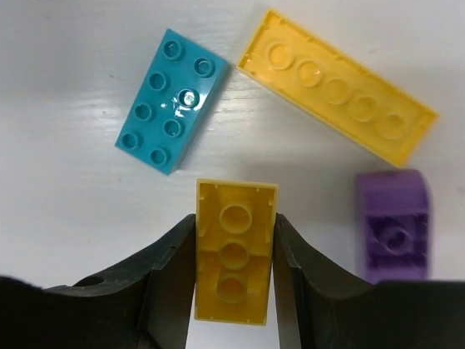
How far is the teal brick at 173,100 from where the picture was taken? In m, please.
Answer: 0.163 metres
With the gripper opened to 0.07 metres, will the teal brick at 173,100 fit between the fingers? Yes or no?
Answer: yes
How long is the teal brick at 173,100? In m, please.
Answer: 0.065 metres
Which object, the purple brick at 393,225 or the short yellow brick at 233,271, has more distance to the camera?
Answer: the purple brick
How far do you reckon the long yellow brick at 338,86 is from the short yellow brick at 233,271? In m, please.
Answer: 0.103 metres
